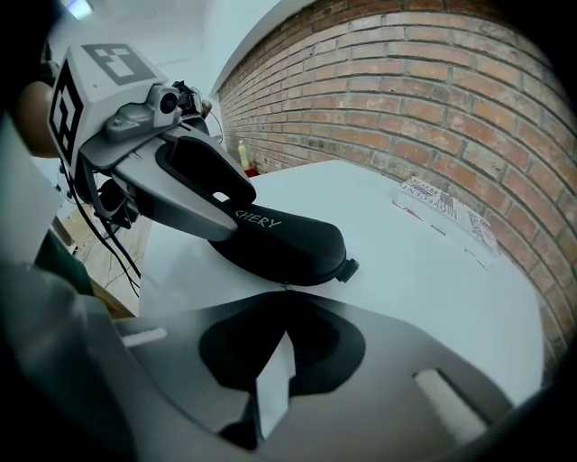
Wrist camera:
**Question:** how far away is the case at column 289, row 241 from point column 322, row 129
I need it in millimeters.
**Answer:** 577 mm

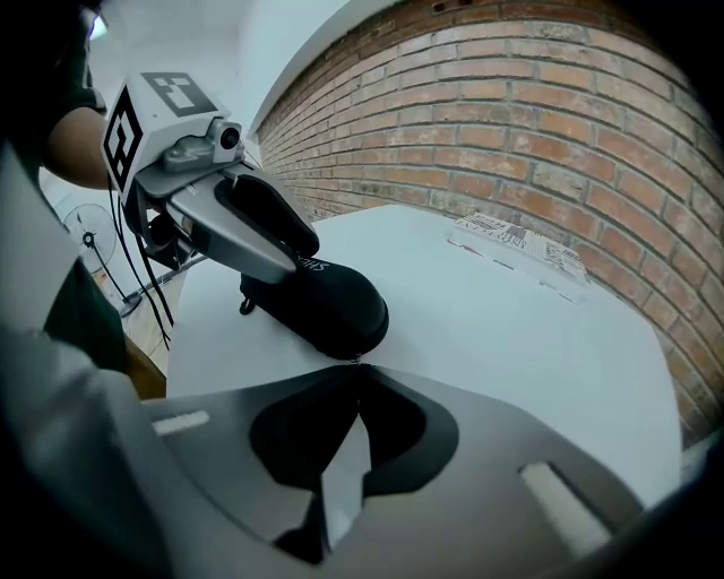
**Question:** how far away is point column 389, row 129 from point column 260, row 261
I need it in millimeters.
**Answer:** 597 mm

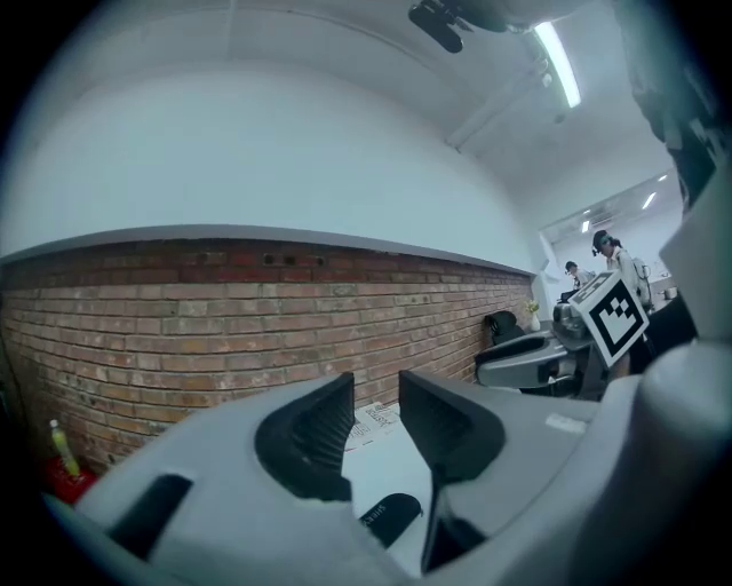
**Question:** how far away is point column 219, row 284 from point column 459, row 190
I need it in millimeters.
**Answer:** 1569 mm

